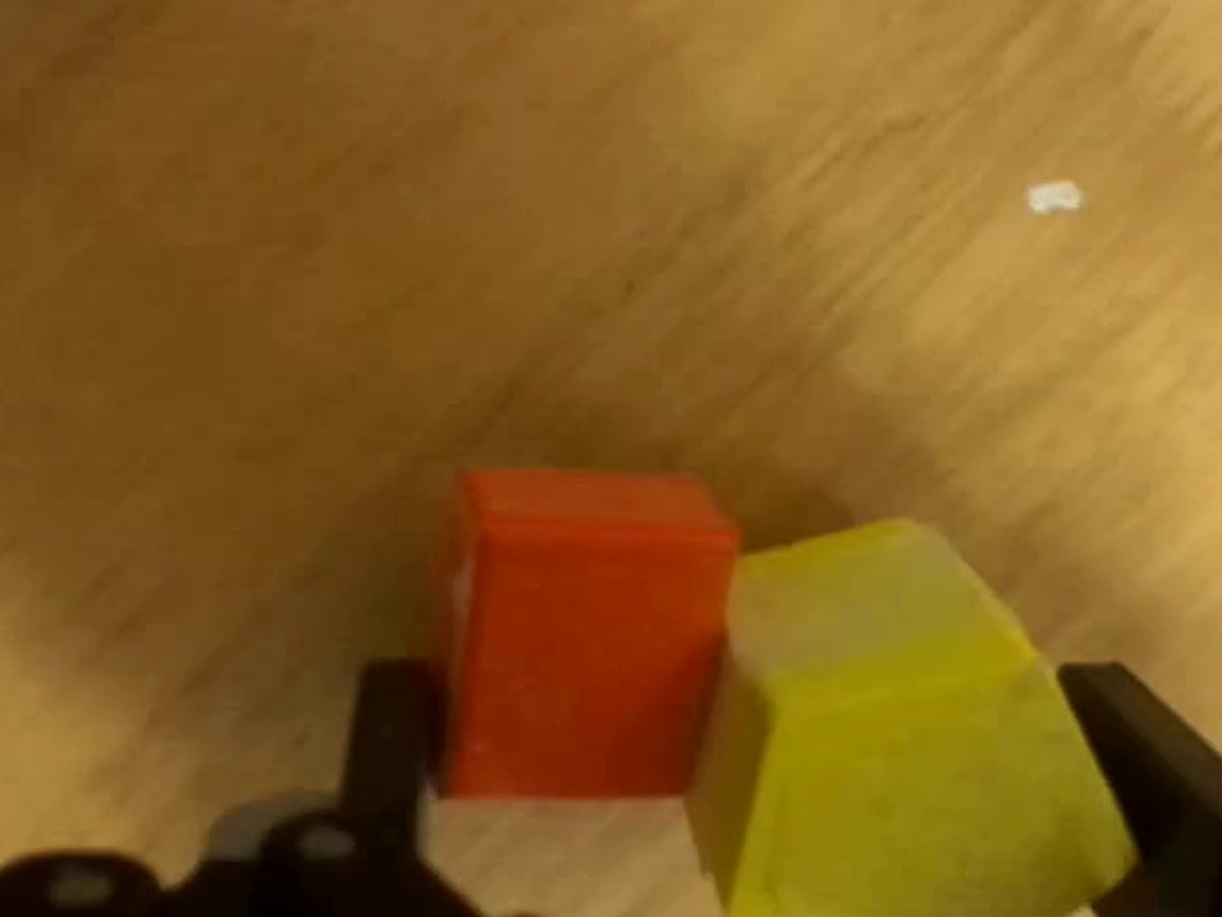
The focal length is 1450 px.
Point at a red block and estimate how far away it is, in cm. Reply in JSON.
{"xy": [590, 657], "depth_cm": 14.7}
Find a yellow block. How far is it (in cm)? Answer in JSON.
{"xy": [907, 770], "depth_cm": 13.6}
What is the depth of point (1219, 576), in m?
0.181
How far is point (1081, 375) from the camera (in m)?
0.172
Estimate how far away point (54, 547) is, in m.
0.168
